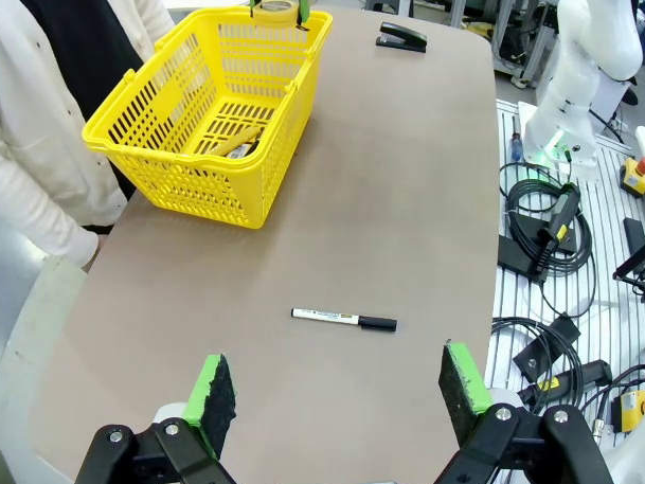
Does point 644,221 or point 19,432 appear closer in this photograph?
point 644,221

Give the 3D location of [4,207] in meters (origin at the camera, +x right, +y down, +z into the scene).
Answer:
(-0.492, -0.053, 0.446)

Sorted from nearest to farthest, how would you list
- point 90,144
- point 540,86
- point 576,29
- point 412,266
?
point 90,144 < point 412,266 < point 576,29 < point 540,86

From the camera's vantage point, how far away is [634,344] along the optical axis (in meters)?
0.589

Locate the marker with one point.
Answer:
(344,320)

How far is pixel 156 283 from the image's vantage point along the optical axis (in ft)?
1.702

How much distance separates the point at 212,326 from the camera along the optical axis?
489 mm

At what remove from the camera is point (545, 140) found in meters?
0.801

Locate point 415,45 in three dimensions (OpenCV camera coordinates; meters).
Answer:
(0.218, -0.460, 0.797)

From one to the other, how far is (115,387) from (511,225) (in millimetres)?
761

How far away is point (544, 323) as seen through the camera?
62.8 cm

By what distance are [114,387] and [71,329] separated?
0.120m

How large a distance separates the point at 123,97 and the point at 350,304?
427 mm

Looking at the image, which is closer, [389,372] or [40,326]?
[389,372]

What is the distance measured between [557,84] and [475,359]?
0.660 metres

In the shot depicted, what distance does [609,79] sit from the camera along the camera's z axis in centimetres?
153.4

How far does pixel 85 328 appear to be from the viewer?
0.480 metres

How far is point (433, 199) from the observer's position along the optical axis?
589 millimetres
